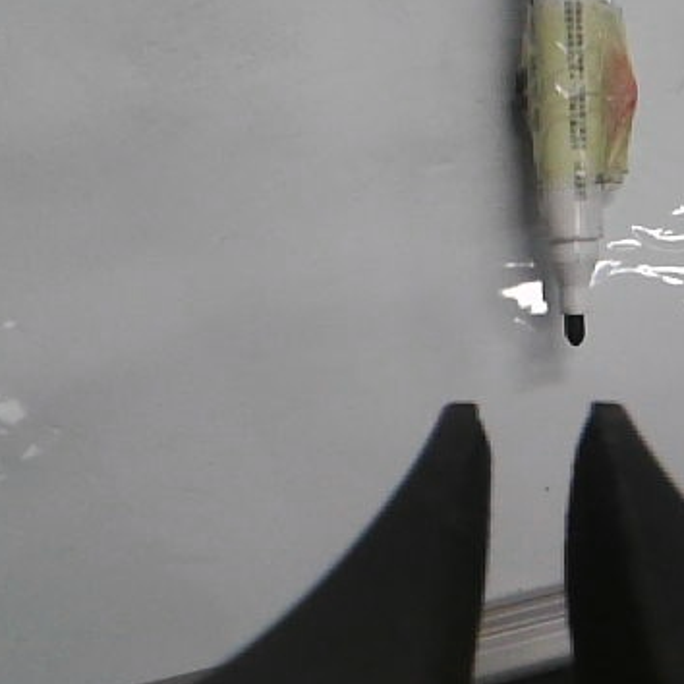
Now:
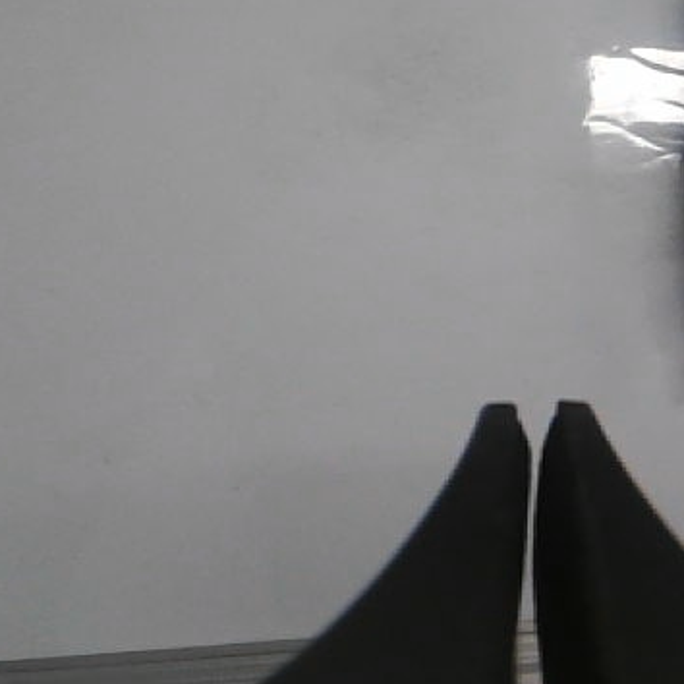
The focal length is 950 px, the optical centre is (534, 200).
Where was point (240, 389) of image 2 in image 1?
[42, 444]
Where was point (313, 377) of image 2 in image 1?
[123, 420]
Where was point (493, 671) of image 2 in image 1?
on the gripper
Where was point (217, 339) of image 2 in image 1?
[2, 393]
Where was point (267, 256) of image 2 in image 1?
[39, 289]
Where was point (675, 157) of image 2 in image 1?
[498, 114]
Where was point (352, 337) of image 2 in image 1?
[159, 369]
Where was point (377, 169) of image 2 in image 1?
[151, 166]
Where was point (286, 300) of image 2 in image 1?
[73, 338]
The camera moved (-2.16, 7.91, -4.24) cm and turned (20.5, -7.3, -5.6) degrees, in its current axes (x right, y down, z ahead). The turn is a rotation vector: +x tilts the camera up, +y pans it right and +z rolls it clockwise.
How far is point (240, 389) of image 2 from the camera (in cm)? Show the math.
In image 1: (42, 444)
Lens distortion: small
With the camera's turn undone = (42, 444) rotated by (-20.5, 7.3, 5.6) degrees = (82, 778)
Disparity in y = 778 - 389 = 389 px
Pixels from centre = 778 - 200 = 578 px
Depth = (focal length * move down - pixels from centre * move ahead) / disparity = (950 * 7.91 - 578 * (-4.24)) / 389 = (7514.5 - (-2450.72)) / 389 = 9965.22 / 389 = 25.6 cm
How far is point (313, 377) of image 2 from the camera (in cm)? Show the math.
In image 1: (123, 420)
Lens distortion: small
With the camera's turn undone = (123, 420) rotated by (-20.5, 7.3, 5.6) degrees = (171, 763)
Disparity in y = 763 - 377 = 386 px
Pixels from centre = 763 - 200 = 563 px
Depth = (focal length * move down - pixels from centre * move ahead) / disparity = (950 * 7.91 - 563 * (-4.24)) / 386 = (7514.5 - (-2387.12)) / 386 = 9901.62 / 386 = 25.7 cm
